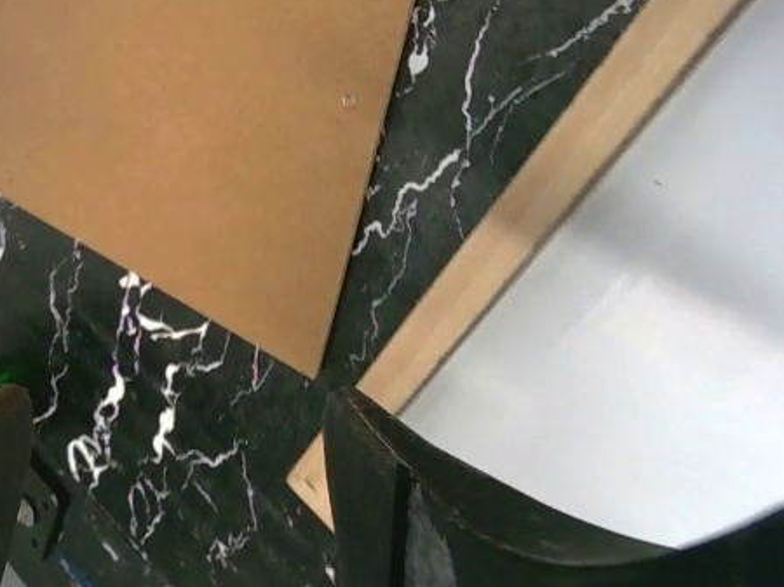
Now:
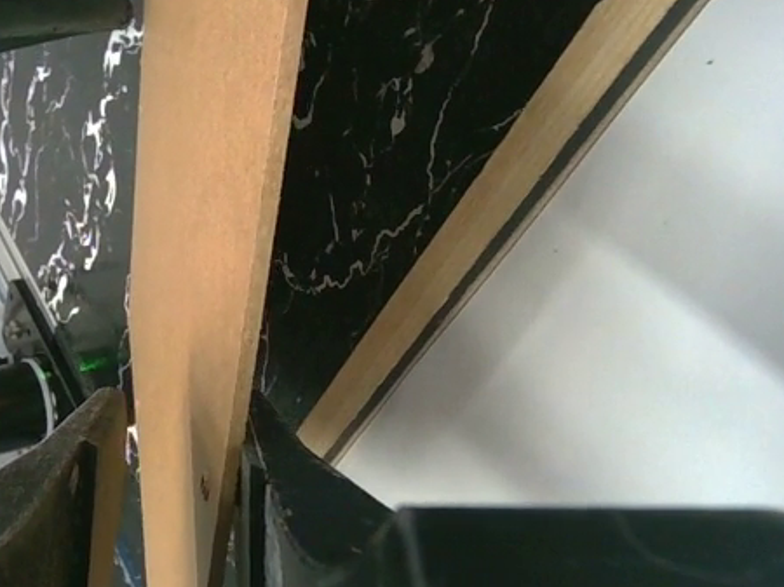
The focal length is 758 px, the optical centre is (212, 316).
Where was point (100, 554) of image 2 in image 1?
on the gripper
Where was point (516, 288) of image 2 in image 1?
[605, 230]
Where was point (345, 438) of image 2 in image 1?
hidden
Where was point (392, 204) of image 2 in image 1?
[418, 154]
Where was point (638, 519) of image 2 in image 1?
on the gripper
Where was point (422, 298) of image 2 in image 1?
[495, 256]
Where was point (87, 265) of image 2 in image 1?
out of view
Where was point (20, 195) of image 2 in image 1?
out of view
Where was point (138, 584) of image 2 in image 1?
out of view
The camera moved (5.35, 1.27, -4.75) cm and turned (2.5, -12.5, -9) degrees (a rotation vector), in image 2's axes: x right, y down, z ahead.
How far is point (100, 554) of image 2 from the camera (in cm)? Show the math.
In image 1: it moves with the camera, so can't triangulate
Estimated depth ≈ 11.4 cm
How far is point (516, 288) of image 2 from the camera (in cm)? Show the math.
In image 1: (605, 230)
Lens distortion: small
Corrected for the turn = (605, 230) rotated by (-2.5, 12.5, 9) degrees = (852, 339)
Parallax in x = 852 − 516 = 336 px
Pixels from centre = 852 − 212 = 640 px
Depth = (focal length × move right − pixels from centre × move ahead) / parallax = (758 × 5.35 − 640 × (-4.75)) / 336 = (4055.3 − (-3040)) / 336 = 7095.3 / 336 = 21.1 cm
